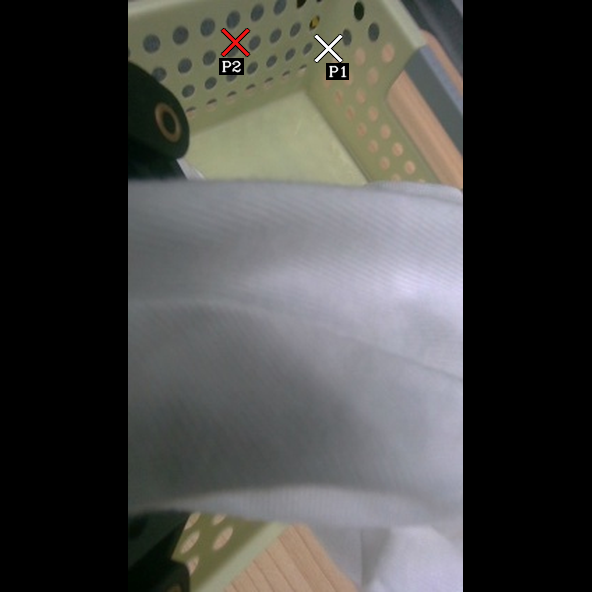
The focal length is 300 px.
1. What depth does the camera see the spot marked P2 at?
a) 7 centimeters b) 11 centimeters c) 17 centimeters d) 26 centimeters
c
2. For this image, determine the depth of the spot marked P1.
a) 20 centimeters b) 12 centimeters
a
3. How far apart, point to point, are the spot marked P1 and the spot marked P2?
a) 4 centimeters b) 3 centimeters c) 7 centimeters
c
